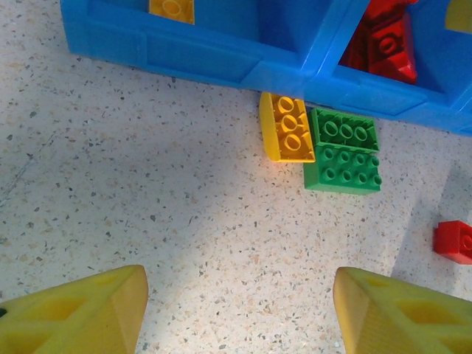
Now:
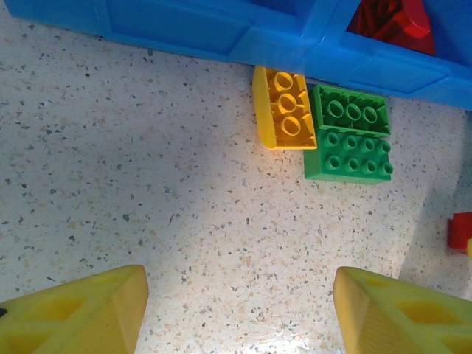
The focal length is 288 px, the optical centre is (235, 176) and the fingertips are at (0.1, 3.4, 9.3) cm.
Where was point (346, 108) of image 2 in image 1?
[339, 128]
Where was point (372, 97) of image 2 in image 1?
[362, 119]
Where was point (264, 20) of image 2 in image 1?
[271, 56]
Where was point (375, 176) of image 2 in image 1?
[366, 187]
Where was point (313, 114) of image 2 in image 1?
[311, 133]
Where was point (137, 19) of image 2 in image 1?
[169, 54]
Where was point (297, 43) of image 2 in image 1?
[297, 74]
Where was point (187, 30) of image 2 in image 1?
[208, 63]
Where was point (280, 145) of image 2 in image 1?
[283, 158]
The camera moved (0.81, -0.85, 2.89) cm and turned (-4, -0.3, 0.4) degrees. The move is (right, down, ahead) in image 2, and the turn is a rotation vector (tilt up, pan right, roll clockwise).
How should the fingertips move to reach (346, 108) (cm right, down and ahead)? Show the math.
Match in image 1: (339, 128)
Lens distortion: small
Corrected for the turn = (339, 128) rotated by (4, 0.3, -0.4) degrees = (342, 106)
Disparity in x = 342 - 346 = -4 px, too small to triangulate
Depth by eye ≈ 20.6 cm
Right of the camera = (x - centre x) * depth / focal length = (346 - 235) * 20.6 / 288 = 7.9 cm
Down from the camera = (y - centre y) * depth / focal length = (108 - 176) * 20.6 / 288 = -4.9 cm
From the fingertips = (right, down, depth) - fingertips = (7.9, -4.9, 20.6) - (0.1, 3.4, 9.3) = (7.8, -8.3, 11.3) cm
If I closed now, would that point be between the fingertips? no
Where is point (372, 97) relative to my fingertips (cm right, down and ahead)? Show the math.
Match in image 1: (362, 119)
Lens distortion: small
Corrected for the turn = (362, 119) rotated by (4, 0.3, -0.4) degrees = (365, 97)
Disparity in x = 365 - 372 = -7 px, too small to triangulate
Depth by eye ≈ 21.6 cm
Right of the camera = (x - centre x) * depth / focal length = (372 - 235) * 21.6 / 288 = 10.3 cm
Down from the camera = (y - centre y) * depth / focal length = (97 - 176) * 21.6 / 288 = -5.9 cm
From the fingertips = (right, down, depth) - fingertips = (10.3, -5.9, 21.6) - (0.1, 3.4, 9.3) = (10.2, -9.3, 12.3) cm
If I closed now, would that point be between the fingertips? no
